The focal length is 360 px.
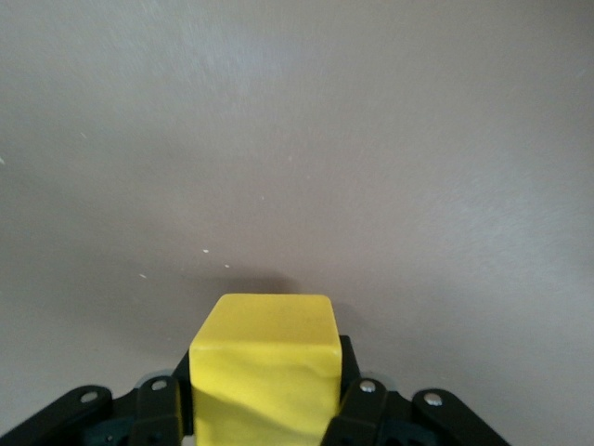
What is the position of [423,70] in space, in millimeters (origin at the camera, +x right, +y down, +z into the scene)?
(60, -74, 172)

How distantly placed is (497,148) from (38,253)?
0.237 meters

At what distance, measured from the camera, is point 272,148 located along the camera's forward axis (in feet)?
0.577

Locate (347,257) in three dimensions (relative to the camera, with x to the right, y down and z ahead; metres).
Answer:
(0.025, 0.017, 0.183)

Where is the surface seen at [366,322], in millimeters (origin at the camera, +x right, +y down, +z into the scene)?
(35, 51, 188)

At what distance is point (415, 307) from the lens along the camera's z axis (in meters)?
0.187

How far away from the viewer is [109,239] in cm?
18.0

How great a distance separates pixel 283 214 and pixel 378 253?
52mm

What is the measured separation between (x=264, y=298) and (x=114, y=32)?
143 millimetres

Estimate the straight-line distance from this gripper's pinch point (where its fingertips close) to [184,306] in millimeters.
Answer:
56

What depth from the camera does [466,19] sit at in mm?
170

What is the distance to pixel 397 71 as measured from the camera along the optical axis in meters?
0.172

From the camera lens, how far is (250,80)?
0.563ft

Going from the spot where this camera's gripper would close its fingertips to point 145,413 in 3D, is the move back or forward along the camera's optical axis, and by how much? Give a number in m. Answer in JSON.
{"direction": "back", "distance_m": 0.064}

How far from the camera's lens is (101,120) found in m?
0.173

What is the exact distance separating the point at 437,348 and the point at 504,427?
6.1cm

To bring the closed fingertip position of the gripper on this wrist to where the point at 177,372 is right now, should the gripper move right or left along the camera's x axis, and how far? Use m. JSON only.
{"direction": "left", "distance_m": 0.032}

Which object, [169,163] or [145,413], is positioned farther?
[169,163]

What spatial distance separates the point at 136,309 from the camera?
0.607 ft

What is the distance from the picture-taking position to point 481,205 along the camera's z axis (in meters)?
0.181

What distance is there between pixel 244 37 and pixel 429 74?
3.56 inches

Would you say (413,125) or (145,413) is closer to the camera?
(145,413)

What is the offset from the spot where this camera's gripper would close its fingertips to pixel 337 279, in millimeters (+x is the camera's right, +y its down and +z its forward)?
(30, -32, 21)

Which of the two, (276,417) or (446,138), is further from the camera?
(446,138)

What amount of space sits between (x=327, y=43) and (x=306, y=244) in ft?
0.321
